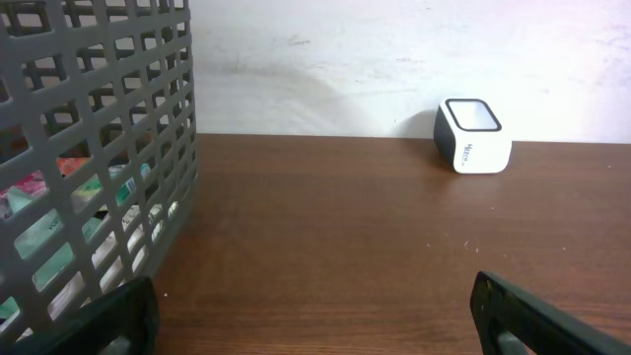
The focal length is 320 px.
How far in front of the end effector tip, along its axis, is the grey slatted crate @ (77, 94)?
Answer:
about 11.1 cm
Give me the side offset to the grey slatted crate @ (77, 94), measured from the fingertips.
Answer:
left 13.5 cm
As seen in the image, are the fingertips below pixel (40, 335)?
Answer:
no
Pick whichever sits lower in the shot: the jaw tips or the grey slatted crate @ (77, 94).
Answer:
the jaw tips
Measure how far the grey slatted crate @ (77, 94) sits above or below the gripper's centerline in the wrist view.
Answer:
up 3.6 cm
